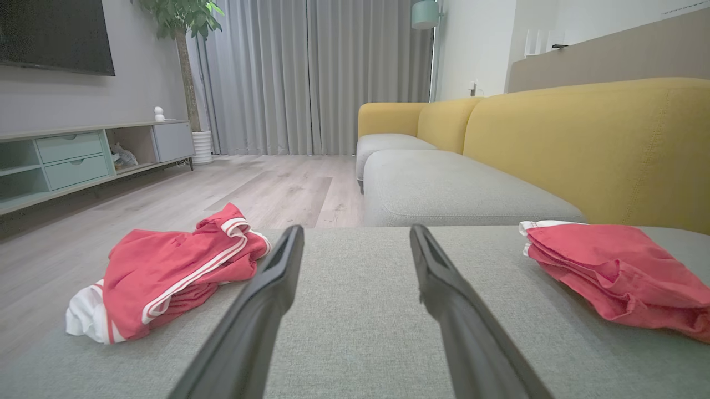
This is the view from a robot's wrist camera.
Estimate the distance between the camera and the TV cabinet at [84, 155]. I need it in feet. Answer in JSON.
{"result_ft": 5.3}
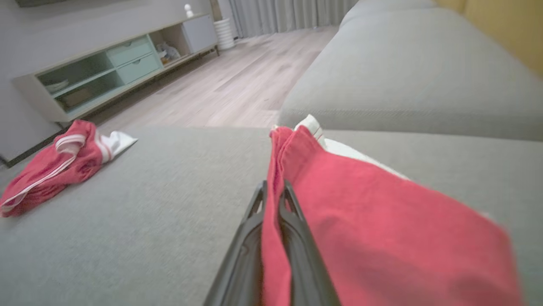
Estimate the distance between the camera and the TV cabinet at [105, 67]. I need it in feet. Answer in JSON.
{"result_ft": 5.7}
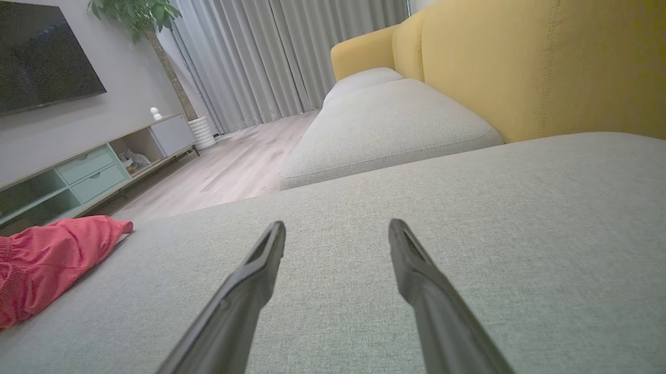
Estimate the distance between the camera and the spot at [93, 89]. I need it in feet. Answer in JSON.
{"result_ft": 7.1}
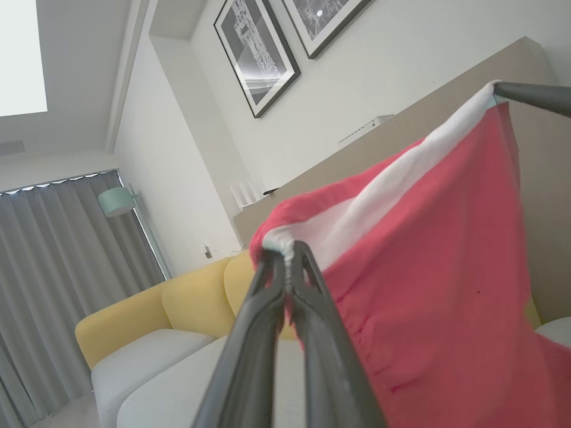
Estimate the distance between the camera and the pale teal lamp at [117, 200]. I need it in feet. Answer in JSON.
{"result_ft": 9.0}
